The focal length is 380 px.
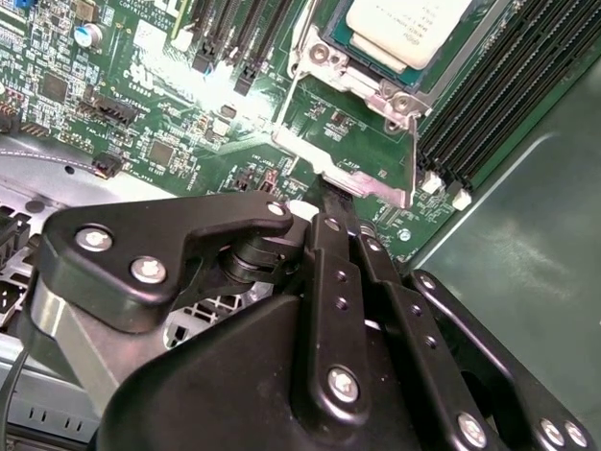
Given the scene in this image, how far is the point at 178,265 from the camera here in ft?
0.25

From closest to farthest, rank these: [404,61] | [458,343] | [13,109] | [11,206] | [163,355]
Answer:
[163,355], [458,343], [404,61], [13,109], [11,206]

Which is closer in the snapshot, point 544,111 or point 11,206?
point 544,111

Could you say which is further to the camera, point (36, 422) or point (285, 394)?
point (36, 422)

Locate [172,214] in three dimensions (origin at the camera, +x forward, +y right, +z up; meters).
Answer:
(0.090, -0.031, 0.003)

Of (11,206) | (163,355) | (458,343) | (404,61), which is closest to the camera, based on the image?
(163,355)

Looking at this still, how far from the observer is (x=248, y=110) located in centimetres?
19.2

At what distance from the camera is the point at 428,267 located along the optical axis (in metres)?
0.23

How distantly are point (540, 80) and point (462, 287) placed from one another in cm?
10.7

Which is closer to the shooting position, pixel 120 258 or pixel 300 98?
pixel 120 258

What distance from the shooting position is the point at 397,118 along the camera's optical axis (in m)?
0.19

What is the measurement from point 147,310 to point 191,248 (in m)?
0.02

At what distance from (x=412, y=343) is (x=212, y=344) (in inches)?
1.69

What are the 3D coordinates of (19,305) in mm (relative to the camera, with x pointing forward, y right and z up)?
(193, -144, -41)

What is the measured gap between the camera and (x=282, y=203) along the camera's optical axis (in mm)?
120

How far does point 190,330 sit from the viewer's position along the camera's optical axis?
0.554ft

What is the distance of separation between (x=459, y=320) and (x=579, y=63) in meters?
0.15

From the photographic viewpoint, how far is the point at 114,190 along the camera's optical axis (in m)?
0.23

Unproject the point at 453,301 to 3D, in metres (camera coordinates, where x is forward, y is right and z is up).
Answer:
(0.117, 0.047, -0.023)

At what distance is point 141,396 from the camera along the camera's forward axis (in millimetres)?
53

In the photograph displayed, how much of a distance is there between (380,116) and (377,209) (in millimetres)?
56

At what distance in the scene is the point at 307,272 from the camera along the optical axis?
0.320 ft

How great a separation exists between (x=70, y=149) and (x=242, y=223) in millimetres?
174
